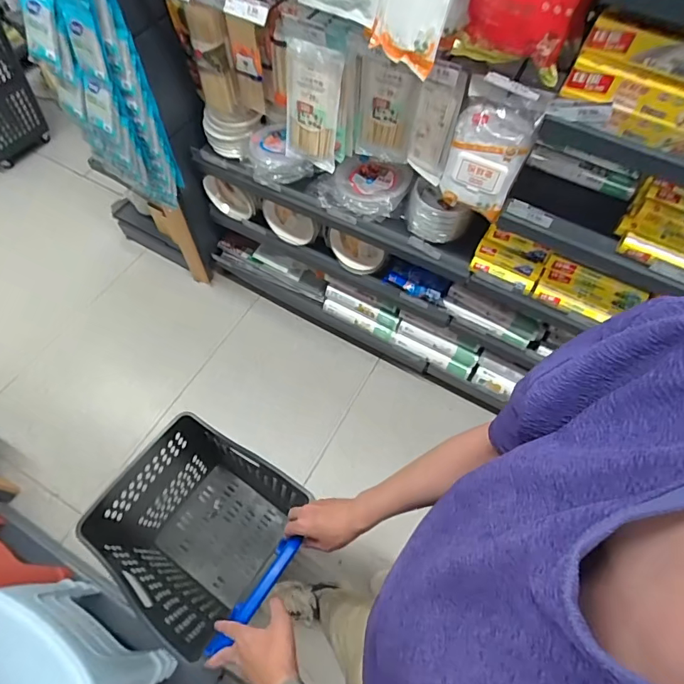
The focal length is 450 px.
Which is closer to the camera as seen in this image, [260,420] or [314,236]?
[314,236]

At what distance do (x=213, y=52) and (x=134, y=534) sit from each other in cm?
138.5

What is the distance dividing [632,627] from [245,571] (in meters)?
1.492

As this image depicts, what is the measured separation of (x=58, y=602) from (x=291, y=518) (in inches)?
27.42

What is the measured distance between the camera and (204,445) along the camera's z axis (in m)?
1.347

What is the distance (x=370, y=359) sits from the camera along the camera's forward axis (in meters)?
1.870

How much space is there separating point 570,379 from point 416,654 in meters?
0.264

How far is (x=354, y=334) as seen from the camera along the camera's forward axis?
182.1 cm

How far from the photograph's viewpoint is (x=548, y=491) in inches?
12.23

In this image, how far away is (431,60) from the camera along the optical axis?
2.725 ft

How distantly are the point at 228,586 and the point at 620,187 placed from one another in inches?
62.97

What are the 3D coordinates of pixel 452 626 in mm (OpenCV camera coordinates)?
(87, 225, 353)

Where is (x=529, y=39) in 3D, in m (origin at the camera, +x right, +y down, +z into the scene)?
(0.313, -0.506, 0.745)

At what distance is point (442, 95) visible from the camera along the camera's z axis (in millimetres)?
973

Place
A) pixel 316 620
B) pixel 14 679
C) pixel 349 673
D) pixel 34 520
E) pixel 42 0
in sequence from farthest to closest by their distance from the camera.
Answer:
pixel 34 520, pixel 316 620, pixel 42 0, pixel 14 679, pixel 349 673

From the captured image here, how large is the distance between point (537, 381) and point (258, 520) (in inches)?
53.39

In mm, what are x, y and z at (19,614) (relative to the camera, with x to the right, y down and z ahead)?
(-653, 551, 904)

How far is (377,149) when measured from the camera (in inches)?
49.04

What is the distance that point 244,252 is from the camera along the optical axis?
1.884m

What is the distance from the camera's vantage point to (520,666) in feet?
0.859

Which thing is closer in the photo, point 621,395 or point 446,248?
point 621,395

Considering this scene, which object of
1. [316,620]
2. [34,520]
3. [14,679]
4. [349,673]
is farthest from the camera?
[34,520]

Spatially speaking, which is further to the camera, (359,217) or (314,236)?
(314,236)
